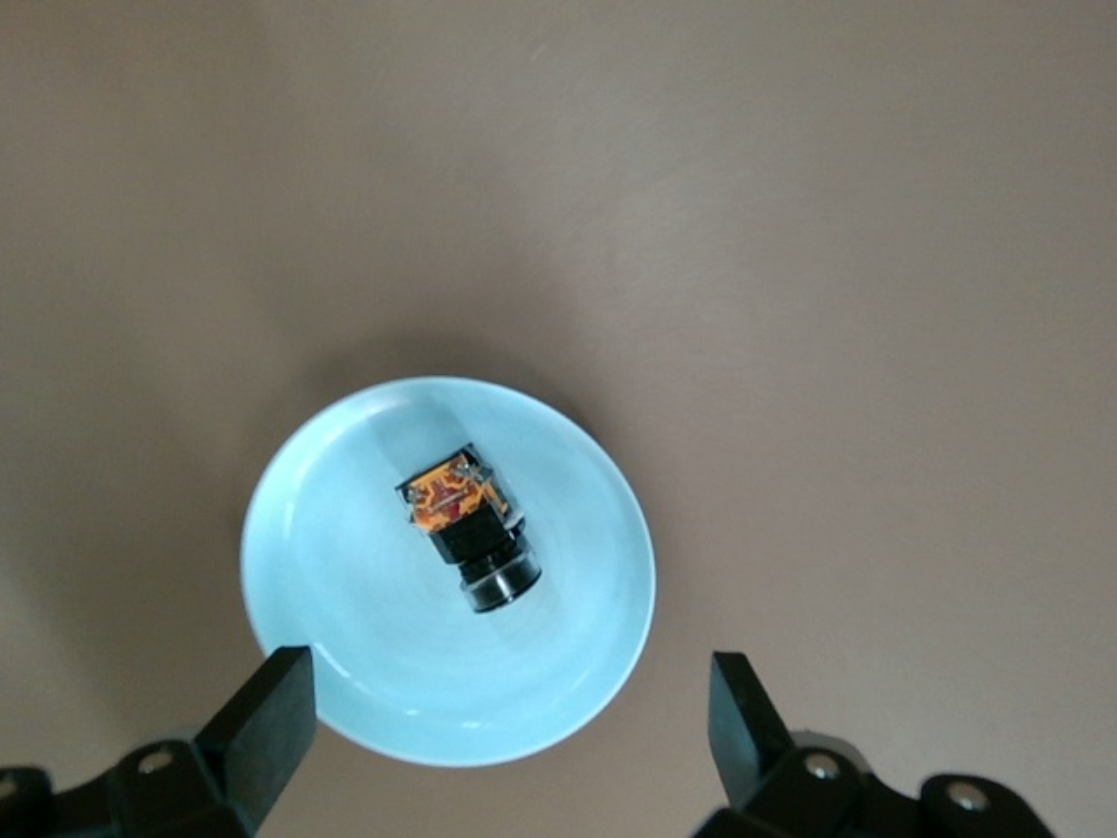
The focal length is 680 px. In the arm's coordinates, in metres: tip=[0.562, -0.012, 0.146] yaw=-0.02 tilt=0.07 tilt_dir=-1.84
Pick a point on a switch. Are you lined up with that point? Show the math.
Switch: pixel (470, 524)
Spot straight below the gripper: (541, 496)
Error right in the picture ~ -0.027 m
Error up in the picture ~ -0.004 m
Picture right, in the arm's axes = (cos(yaw), sin(yaw)) = (cos(-0.02), sin(-0.02)) = (1.000, -0.020)
Picture up, in the arm's axes = (-sin(yaw), cos(yaw)) = (0.020, 1.000)
Move = error right * picture right + error up * picture up = -0.027 * (1.000, -0.020) + (-0.004) * (0.020, 1.000) = (-0.027, -0.003) m
Goal = tip + move = (0.562, -0.012) + (-0.027, -0.003) = (0.535, -0.015) m
Distance to move = sqrt((-0.027)**2 + (-0.003)**2) = 0.027 m
Lined up (within 0.02 m)? 0.027 >= 0.02, so no
